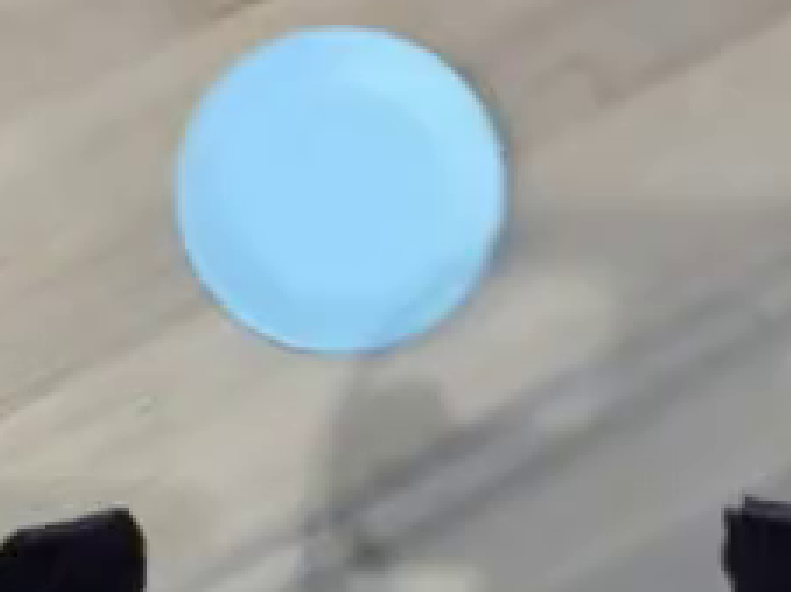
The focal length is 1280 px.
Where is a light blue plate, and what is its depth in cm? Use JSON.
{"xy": [344, 183], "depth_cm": 45.1}
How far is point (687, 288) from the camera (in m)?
0.457
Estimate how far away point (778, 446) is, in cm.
45.7
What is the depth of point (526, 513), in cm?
45.7
